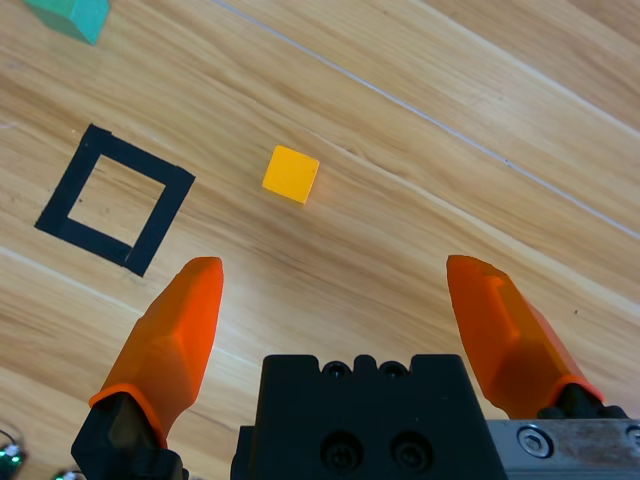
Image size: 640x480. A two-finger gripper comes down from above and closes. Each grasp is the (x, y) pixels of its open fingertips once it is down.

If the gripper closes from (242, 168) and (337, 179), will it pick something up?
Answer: Yes

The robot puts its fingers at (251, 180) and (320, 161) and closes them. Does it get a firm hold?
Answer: Yes

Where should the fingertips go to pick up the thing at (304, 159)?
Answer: [[257, 167], [320, 192]]

